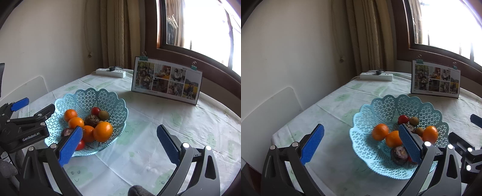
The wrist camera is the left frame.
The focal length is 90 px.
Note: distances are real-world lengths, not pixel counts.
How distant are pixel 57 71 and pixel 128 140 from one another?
741mm

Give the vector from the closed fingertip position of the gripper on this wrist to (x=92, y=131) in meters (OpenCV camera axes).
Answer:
(-0.057, 0.030, 0.050)

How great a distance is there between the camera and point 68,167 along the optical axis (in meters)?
0.130

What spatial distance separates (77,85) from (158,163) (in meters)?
0.464

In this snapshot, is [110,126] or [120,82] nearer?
[110,126]

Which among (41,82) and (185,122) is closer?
(185,122)

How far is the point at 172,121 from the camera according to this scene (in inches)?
9.33

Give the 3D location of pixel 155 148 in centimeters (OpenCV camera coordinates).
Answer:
(7.9, 10.9, 17.3)

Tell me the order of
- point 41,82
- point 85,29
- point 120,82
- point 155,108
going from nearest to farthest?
1. point 155,108
2. point 120,82
3. point 41,82
4. point 85,29

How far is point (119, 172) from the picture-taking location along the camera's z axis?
135 mm

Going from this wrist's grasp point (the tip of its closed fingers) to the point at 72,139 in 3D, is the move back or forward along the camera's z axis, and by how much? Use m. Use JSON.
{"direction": "back", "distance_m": 0.047}

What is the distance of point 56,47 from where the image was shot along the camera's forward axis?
51.2cm

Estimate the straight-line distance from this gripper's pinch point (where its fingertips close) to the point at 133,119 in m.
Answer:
0.129

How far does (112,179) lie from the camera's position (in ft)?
0.403

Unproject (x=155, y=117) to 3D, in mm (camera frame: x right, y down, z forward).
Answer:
(106, 52, 254)

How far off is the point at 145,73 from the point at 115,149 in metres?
0.284

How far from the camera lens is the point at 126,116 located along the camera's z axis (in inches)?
7.44

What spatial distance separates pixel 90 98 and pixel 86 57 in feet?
2.132

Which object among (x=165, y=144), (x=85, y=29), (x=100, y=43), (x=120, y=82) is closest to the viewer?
(x=165, y=144)

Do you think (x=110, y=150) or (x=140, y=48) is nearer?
(x=110, y=150)

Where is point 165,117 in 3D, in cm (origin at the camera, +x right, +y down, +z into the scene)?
(13.7, 5.4, 25.3)

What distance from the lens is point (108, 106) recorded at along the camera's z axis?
0.261 m

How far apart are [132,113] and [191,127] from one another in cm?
19.3

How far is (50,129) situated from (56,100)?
9.2cm

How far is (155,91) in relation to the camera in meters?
0.344

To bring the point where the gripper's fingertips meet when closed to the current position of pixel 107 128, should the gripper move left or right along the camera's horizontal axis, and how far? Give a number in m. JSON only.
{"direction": "left", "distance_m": 0.024}

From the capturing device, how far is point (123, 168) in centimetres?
14.1
